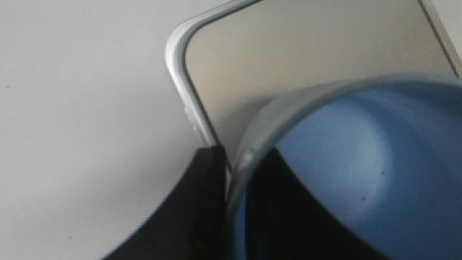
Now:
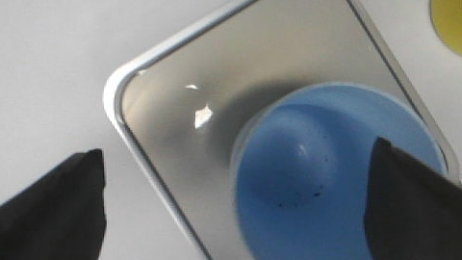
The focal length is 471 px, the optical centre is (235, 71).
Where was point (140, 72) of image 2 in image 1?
[205, 26]
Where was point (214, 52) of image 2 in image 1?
[279, 15]
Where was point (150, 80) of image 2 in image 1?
[214, 36]
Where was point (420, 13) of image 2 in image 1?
out of view
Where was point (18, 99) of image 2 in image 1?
[79, 44]
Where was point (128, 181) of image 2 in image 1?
[174, 138]
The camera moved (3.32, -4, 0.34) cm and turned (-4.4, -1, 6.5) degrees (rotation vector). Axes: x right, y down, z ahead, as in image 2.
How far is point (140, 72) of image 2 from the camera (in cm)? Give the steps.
In image 1: (205, 26)
Lens distortion: small
Corrected for the turn = (205, 26) rotated by (4.4, 1, -6.5) degrees = (206, -7)
Disparity in y = -7 - 72 = -79 px
Pixels from centre = -7 - 71 = -78 px
Depth = (focal length × move down - pixels from centre × move ahead) / disparity = (471 × (-4) - (-78) × 0.34) / (-79) = (-1884 - (-26.52)) / (-79) = -1857.48 / (-79) = 23.5 cm
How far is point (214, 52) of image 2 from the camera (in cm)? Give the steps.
In image 1: (279, 15)
Lens distortion: small
Corrected for the turn = (279, 15) rotated by (4.4, 1, -6.5) degrees = (279, -27)
Disparity in y = -27 - 52 = -79 px
Pixels from centre = -27 - 71 = -98 px
Depth = (focal length × move down - pixels from centre × move ahead) / disparity = (471 × (-4) - (-98) × 0.34) / (-79) = (-1884 - (-33.32)) / (-79) = -1850.68 / (-79) = 23.4 cm
